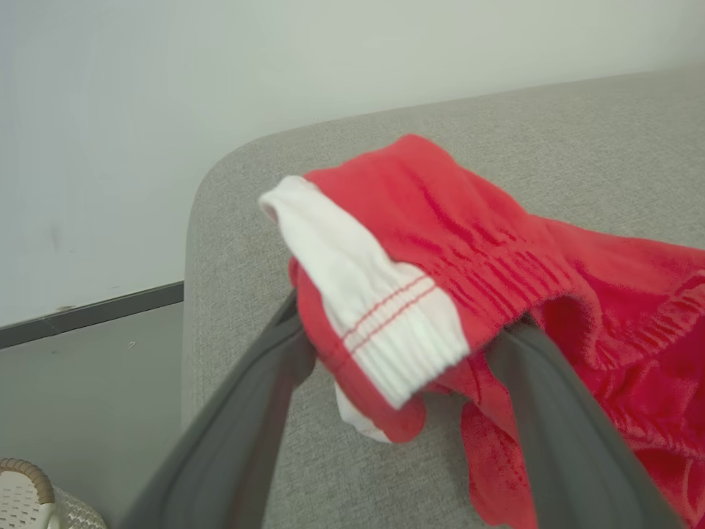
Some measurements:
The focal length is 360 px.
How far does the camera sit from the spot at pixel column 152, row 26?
About 366 mm
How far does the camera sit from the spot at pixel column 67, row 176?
About 479 mm
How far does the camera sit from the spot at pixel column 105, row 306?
About 602 mm
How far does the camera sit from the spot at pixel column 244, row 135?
About 479 mm
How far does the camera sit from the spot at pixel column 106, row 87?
About 404 mm
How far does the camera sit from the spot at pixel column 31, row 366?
About 546 mm
